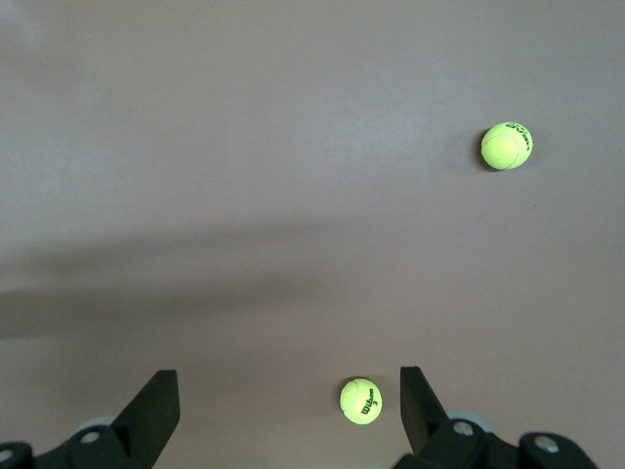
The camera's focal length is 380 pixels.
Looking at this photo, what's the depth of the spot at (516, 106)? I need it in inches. About 22.0 inches.
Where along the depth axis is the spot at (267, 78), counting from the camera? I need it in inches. I'd estimate 22.2 inches.
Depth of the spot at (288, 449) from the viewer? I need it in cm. Roughly 66.6 centimeters from the viewpoint.
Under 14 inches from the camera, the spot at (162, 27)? no
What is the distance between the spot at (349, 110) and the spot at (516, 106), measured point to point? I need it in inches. 9.8 inches
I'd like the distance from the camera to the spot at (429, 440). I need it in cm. The camera is 11.1 centimeters from the spot at (429, 440).
